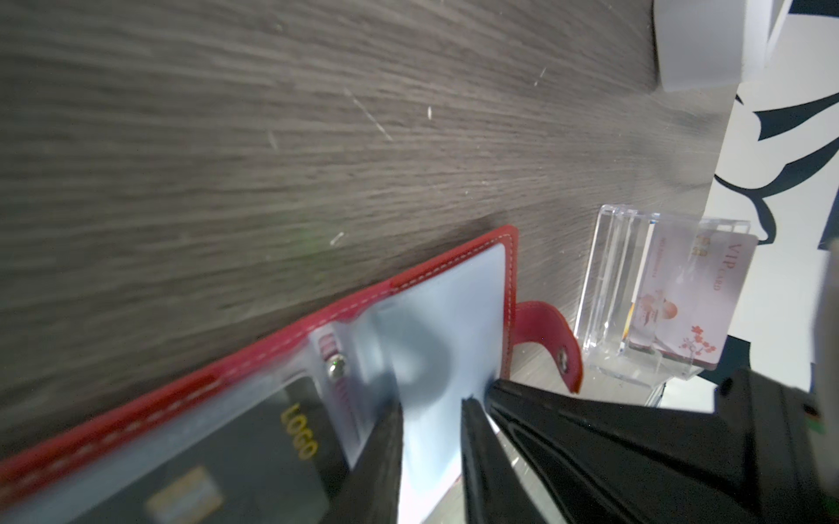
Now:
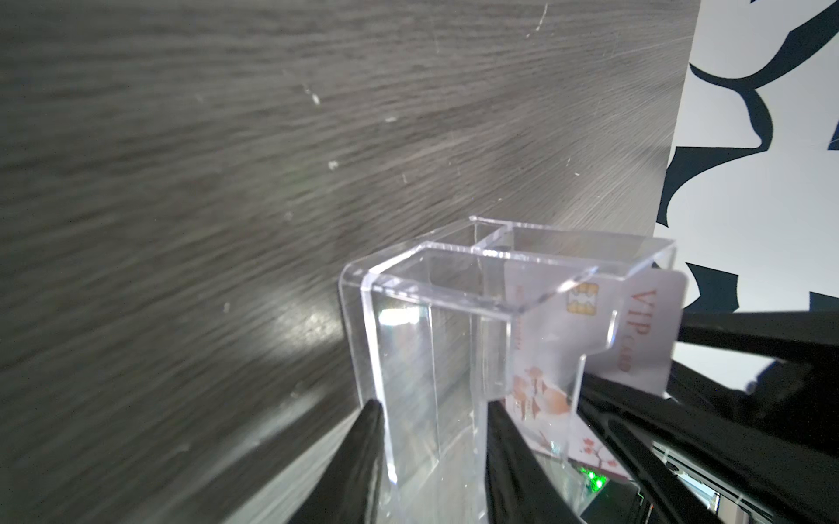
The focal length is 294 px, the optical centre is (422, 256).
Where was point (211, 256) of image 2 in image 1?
[588, 178]
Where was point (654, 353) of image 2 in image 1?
[735, 279]
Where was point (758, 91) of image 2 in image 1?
[764, 199]
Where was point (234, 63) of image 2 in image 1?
[611, 116]
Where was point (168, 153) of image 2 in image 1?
[595, 139]
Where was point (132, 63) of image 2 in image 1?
[600, 111]
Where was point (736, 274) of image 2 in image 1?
[749, 342]
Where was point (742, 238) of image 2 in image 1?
[755, 313]
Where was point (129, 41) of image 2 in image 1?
[601, 105]
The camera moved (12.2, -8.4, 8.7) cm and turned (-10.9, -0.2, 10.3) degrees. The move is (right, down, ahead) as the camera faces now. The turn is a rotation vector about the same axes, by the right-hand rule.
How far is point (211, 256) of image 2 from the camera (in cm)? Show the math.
In image 1: (588, 178)
Lens distortion: small
Without the rotation = (588, 178) rotated by (10.9, 0.2, -10.3) degrees = (580, 82)
Disparity in x = 580 - 211 = 369 px
Pixels from centre = 580 - 422 = 158 px
Depth = (focal length · move right - pixels from centre · move ahead) / disparity = (294 · 12.2 - 158 · 8.7) / 369 = (3586.8 - 1374.6) / 369 = 2212.2 / 369 = 6.0 cm
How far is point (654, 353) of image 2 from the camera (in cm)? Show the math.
In image 1: (735, 279)
Lens distortion: small
Without the rotation = (735, 279) rotated by (10.9, 0.2, -10.3) degrees = (738, 165)
Disparity in y = 165 - 353 = -188 px
Pixels from centre = 165 - 256 = -91 px
Depth = (focal length · move down - pixels from centre · move ahead) / disparity = (294 · (-8.4) - (-91) · 8.7) / (-188) = (-2469.6 - (-791.7)) / (-188) = -1677.9 / (-188) = 8.9 cm
